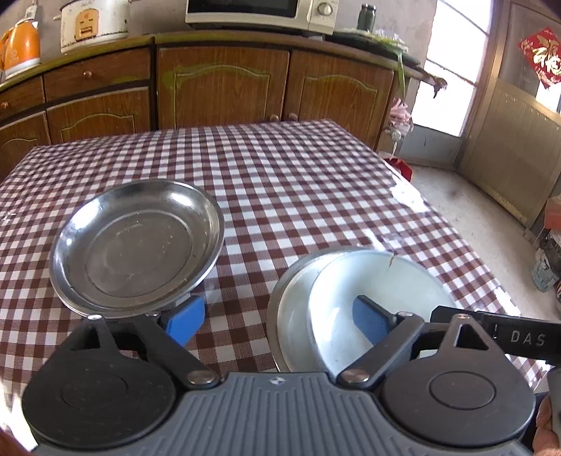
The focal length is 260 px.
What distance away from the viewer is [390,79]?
70.7cm

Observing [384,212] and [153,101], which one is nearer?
[384,212]

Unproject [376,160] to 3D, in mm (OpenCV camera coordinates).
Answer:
(217, -177, 537)

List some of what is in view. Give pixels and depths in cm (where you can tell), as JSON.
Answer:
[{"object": "white rice cooker", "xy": [94, 25]}, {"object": "steel plate", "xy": [137, 245], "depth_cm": 27.5}, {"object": "microwave", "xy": [259, 12]}, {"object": "table", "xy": [298, 182], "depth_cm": 42.7}, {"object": "orange kettle", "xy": [21, 47]}, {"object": "wooden cabinet", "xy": [224, 84], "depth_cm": 62.9}]

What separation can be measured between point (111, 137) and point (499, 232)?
2.06m

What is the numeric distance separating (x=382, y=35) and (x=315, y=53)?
567mm

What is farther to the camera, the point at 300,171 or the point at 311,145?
the point at 311,145

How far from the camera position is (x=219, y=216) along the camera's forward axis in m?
0.28

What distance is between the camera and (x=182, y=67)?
0.56 meters

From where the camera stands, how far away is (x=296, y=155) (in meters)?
0.51

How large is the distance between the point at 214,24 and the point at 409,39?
3.657ft

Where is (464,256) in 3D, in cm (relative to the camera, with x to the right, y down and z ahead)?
(28.5, 2.7, 32.9)

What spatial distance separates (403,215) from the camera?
38.7 cm

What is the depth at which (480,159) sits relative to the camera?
1.64 metres

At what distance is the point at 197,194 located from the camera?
31.3 centimetres

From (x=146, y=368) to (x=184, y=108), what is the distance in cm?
75.4

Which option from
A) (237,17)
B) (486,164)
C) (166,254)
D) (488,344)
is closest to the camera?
(488,344)

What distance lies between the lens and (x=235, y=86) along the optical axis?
25.25 inches
